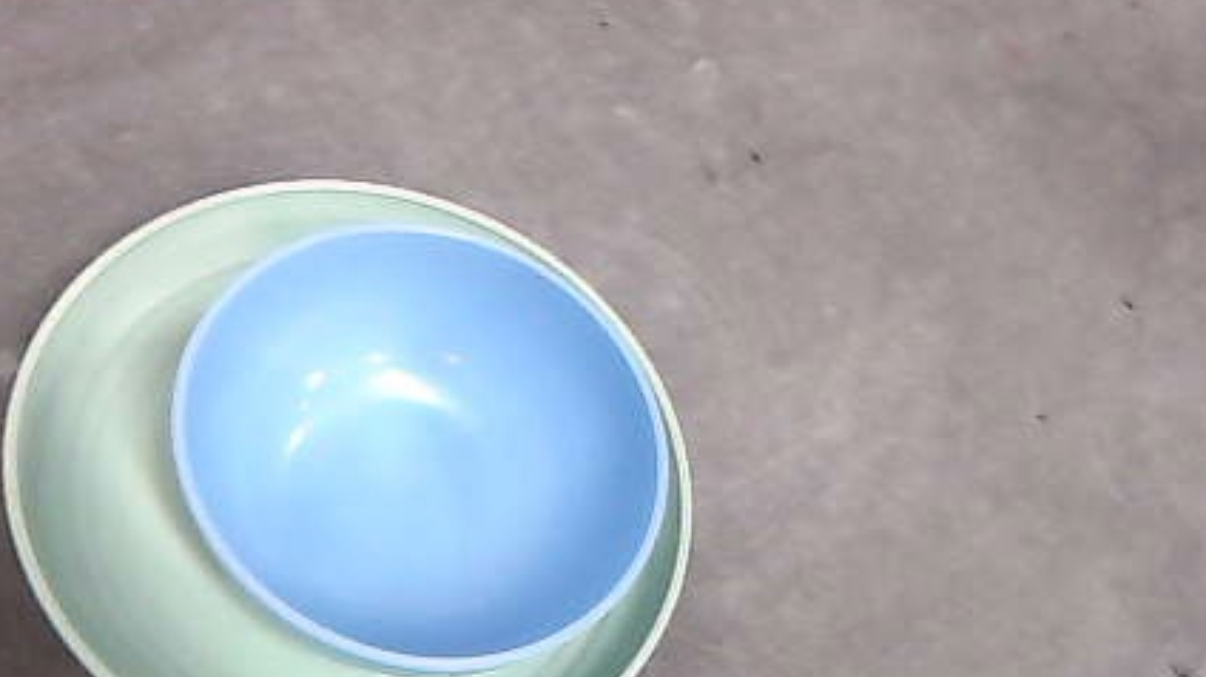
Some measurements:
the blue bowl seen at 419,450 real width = 13.5cm
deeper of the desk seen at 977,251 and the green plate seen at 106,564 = the desk
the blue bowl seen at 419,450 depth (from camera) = 39.3cm
